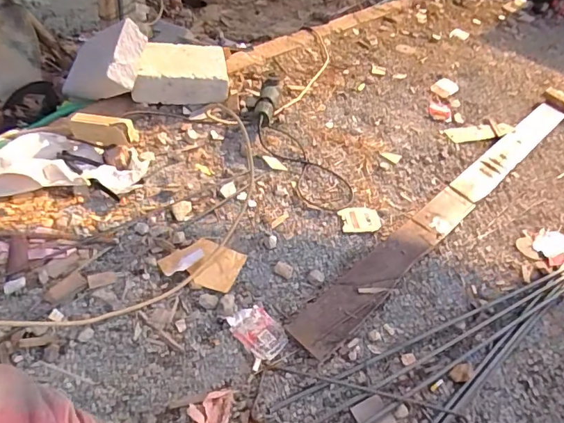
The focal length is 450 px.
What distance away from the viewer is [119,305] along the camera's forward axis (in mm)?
839

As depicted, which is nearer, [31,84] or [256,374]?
[256,374]

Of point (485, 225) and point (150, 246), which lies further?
point (485, 225)

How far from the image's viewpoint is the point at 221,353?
0.805m

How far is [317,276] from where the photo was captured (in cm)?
93.8

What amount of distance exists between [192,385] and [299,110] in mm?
846

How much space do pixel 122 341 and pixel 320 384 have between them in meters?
0.359

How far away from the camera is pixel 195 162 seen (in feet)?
3.748

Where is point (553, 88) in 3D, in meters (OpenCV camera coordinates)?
(0.934, -0.425, 1.531)

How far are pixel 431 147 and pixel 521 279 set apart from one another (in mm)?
451

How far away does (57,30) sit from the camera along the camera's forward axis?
1467 mm

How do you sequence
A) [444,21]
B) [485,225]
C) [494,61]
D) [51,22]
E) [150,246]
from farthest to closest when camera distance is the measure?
[444,21], [494,61], [51,22], [485,225], [150,246]

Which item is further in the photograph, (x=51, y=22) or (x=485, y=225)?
(x=51, y=22)

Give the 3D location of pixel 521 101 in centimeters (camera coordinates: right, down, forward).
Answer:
(79.3, -36.3, 147.4)

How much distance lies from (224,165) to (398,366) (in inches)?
24.59

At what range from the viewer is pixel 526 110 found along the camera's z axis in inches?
56.88

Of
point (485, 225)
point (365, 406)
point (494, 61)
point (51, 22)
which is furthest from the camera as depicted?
point (494, 61)

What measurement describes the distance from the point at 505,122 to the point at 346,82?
1.686 ft

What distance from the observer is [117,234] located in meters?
0.943

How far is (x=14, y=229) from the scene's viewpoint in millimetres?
897

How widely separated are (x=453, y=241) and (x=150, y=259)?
68.8 centimetres

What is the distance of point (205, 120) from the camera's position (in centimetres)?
123.1

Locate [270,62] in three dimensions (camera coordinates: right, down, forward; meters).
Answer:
(-0.039, -0.487, 1.461)
